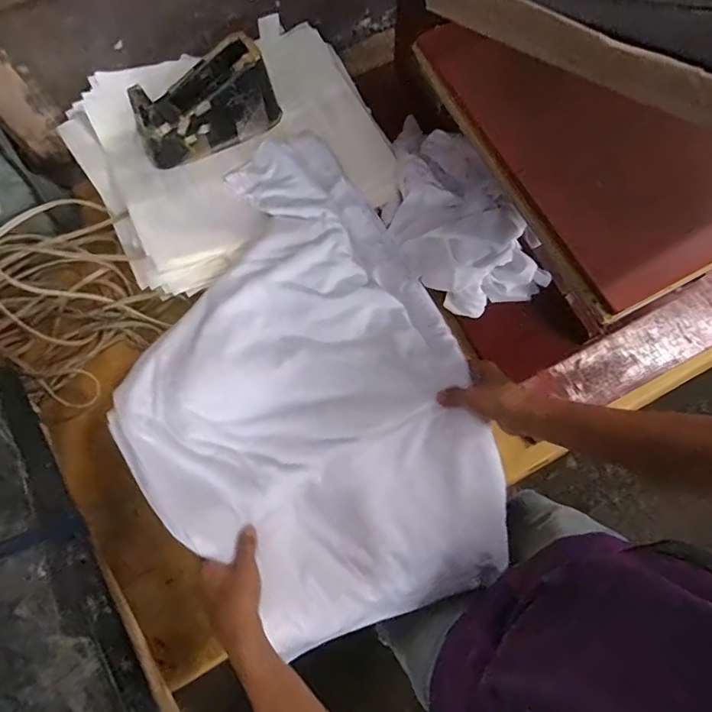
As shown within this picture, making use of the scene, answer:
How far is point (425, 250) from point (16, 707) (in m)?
0.650

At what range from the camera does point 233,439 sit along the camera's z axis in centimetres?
60.6

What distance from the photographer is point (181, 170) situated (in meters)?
0.708

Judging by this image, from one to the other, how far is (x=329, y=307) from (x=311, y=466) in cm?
20.8

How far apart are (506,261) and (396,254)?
150mm

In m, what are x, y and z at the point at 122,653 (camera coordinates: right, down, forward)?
(-0.225, 0.287, 0.462)

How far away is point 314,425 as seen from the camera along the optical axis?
62.2 centimetres

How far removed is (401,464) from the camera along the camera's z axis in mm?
611

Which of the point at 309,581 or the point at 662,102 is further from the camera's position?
the point at 309,581

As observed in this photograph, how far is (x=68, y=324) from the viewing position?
0.692 metres

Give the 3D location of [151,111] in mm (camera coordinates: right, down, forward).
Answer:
(-266, -319, 624)

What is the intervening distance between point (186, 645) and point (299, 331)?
0.430 metres

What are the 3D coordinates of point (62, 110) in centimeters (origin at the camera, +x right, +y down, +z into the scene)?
(-44.9, -37.5, 73.2)

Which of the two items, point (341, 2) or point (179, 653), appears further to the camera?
point (341, 2)

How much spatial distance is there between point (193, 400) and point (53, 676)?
0.296 metres

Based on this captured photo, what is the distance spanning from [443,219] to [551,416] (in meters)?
0.304

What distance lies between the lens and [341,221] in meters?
0.645

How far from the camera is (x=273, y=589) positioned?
576mm

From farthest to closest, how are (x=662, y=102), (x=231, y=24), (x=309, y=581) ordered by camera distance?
(x=231, y=24) > (x=309, y=581) > (x=662, y=102)

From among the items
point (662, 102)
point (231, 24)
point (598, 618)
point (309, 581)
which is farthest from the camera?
point (231, 24)

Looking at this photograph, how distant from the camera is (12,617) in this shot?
44.5 cm

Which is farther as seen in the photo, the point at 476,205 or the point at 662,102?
the point at 476,205

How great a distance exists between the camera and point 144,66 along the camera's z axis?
28.97 inches
